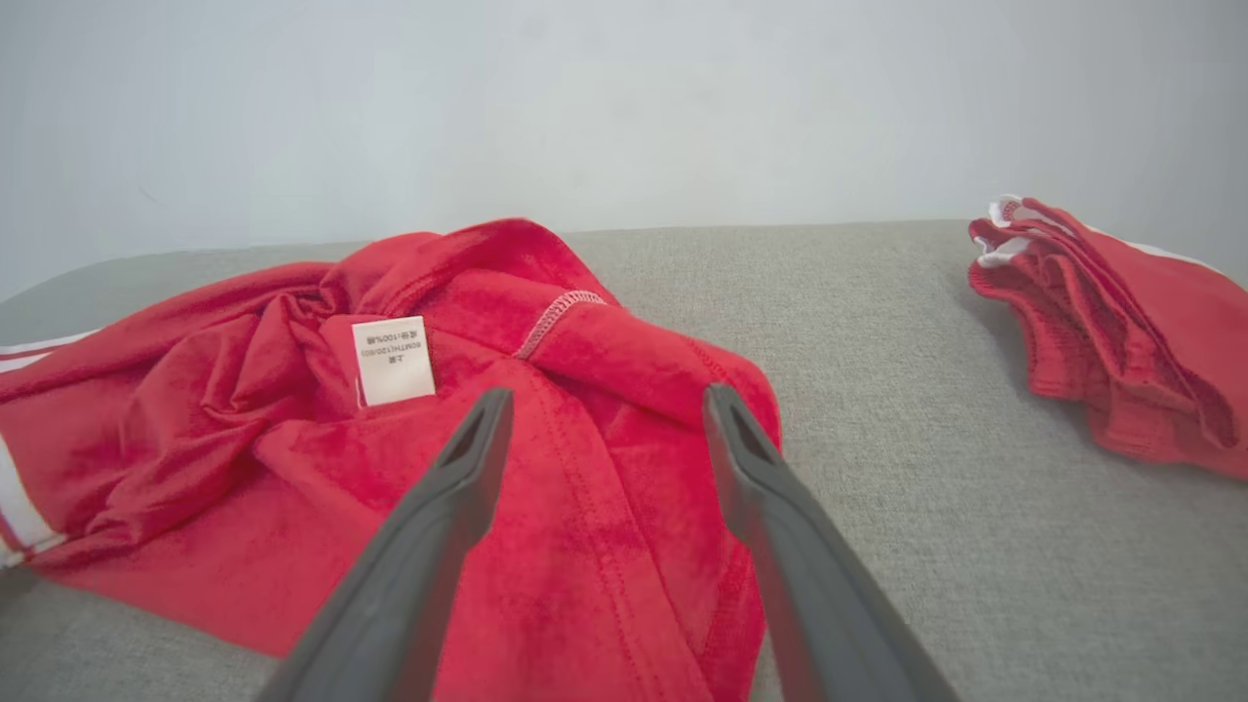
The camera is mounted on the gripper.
| measured depth of the red cloth near x=214, y=479 | 18.4 cm |
| measured distance the red cloth near x=214, y=479 to the white care label near x=392, y=347 | 9.0 cm |
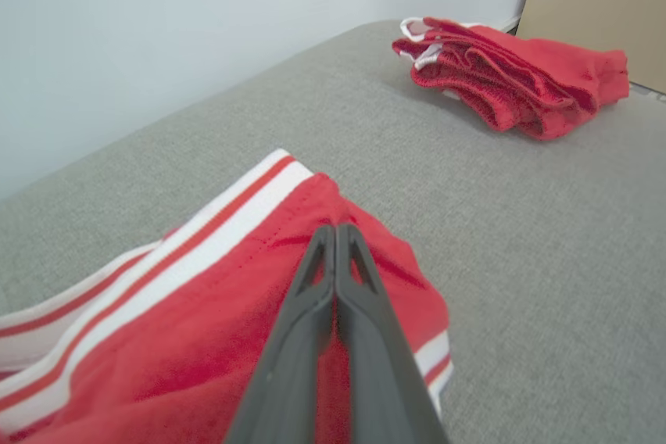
| measured depth of the red garment near x=535, y=83 | 25.4 cm |
